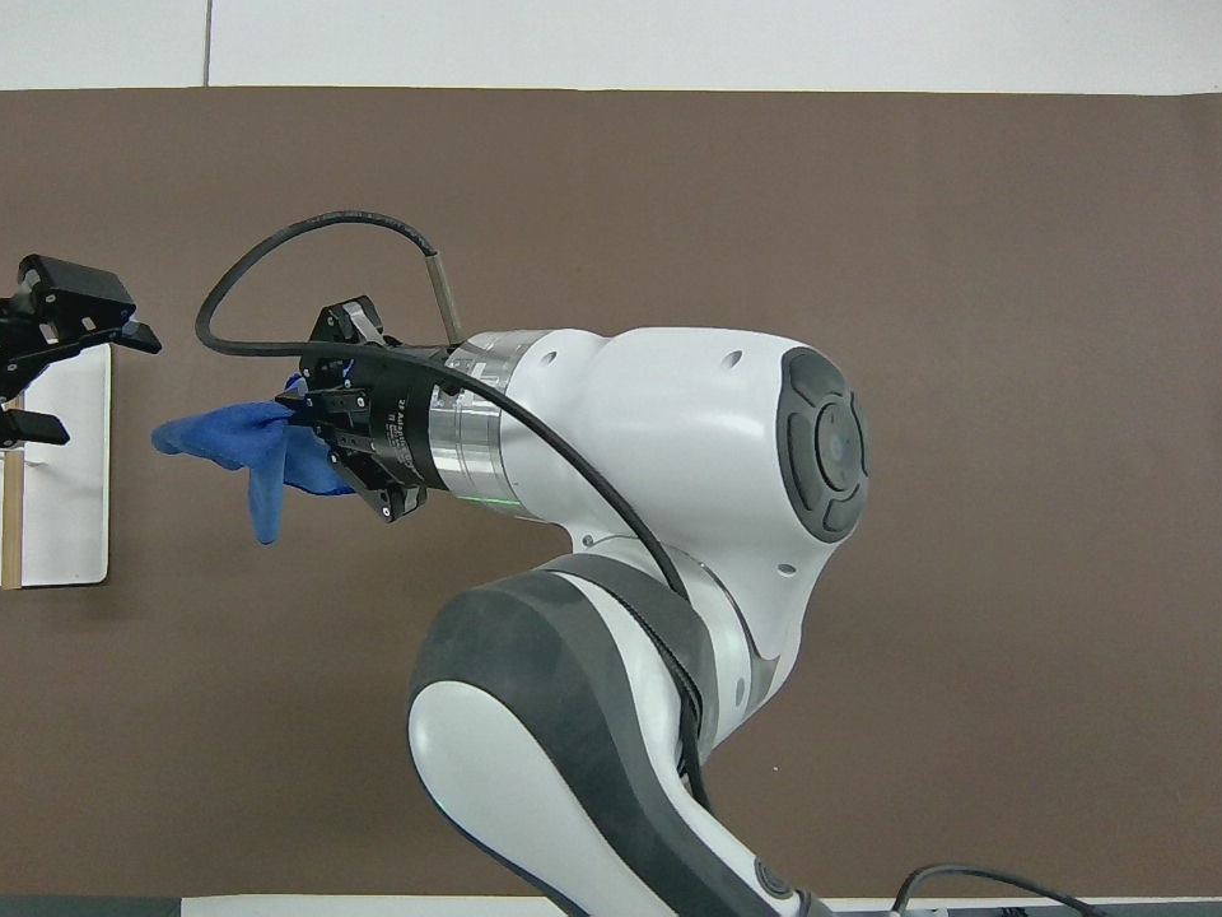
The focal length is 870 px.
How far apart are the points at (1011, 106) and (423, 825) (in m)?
0.923
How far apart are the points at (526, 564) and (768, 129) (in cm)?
50.6
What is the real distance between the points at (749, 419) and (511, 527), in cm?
56.7
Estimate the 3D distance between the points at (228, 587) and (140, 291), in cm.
31.2
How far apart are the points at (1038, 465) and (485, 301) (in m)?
0.566
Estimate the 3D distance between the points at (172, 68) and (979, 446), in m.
0.902
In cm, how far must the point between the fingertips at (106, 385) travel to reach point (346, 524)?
30.9
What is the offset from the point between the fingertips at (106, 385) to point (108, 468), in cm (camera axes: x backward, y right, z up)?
-27.2, -14.2, -5.7
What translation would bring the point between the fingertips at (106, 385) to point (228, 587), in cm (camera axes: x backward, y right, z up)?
-26.7, -2.3, -17.3
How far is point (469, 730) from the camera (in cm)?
28.2
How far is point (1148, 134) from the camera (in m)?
0.890
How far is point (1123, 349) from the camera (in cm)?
87.2
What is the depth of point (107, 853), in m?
0.810
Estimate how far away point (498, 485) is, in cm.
37.8
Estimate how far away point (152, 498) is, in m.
0.846
